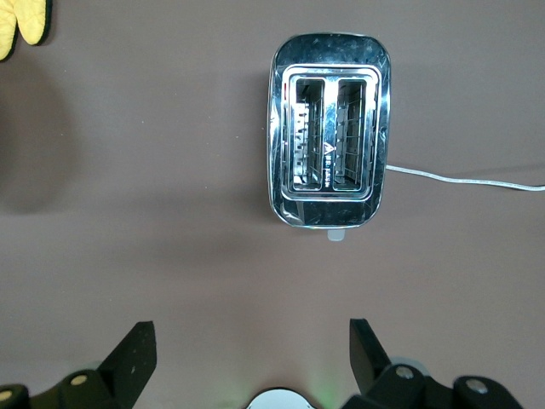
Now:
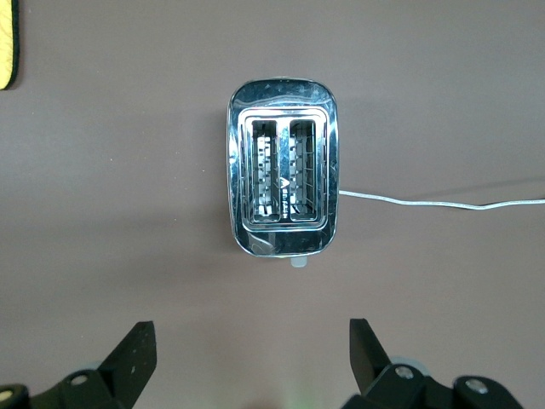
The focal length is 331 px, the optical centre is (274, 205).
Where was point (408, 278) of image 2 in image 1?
[446, 260]
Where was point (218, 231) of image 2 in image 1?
[249, 201]
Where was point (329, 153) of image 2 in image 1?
[379, 118]
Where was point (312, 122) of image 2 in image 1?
[362, 83]
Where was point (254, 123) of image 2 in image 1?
[298, 82]
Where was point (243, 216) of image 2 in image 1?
[282, 182]
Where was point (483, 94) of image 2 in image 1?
out of view
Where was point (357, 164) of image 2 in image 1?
[400, 136]
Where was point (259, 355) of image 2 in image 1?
[285, 330]
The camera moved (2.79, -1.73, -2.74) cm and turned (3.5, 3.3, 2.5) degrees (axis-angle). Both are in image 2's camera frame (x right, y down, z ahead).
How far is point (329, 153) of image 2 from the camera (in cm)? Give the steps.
In image 1: (379, 118)
Lens distortion: small
With the camera's turn undone = (379, 118) rotated by (-3.5, -3.3, -2.5) degrees = (354, 137)
Disparity in x = 354 - 329 = 25 px
Pixels from centre = 354 - 274 = 80 px
Depth = (focal length * move right - pixels from centre * move ahead) / disparity = (331 * 2.79 - 80 * (-2.74)) / 25 = (923.49 - (-219.2)) / 25 = 1142.69 / 25 = 45.7 cm
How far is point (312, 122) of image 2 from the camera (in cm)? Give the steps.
In image 1: (362, 83)
Lens distortion: small
With the camera's turn undone = (362, 83) rotated by (-3.5, -3.3, -2.5) degrees = (336, 104)
Disparity in x = 336 - 312 = 24 px
Pixels from centre = 336 - 274 = 62 px
Depth = (focal length * move right - pixels from centre * move ahead) / disparity = (331 * 2.79 - 62 * (-2.74)) / 24 = (923.49 - (-169.88)) / 24 = 1093.37 / 24 = 45.6 cm
